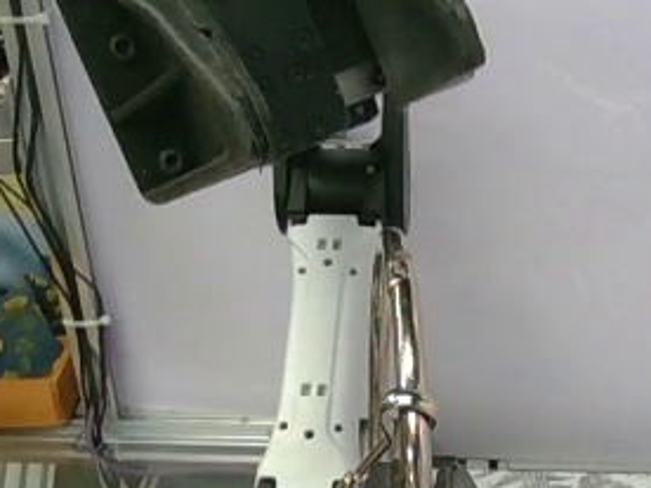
Quick one: depth of the spot at (310,41)?
1) 92.1 centimeters 2) 173.6 centimeters 3) 48.8 centimeters 4) 25.9 centimeters
Answer: 4
distance from camera to the spot at (376,45)?
1) 24.0 centimeters 2) 17.0 centimeters
Answer: 1
Is the spot at (383,477) more remote from the camera than the spot at (588,22)?
1) Yes 2) No
Answer: 2
depth from camera for the spot at (55,472)
1) 84.2 centimeters 2) 15.3 centimeters 3) 27.0 centimeters 4) 47.7 centimeters
Answer: 1
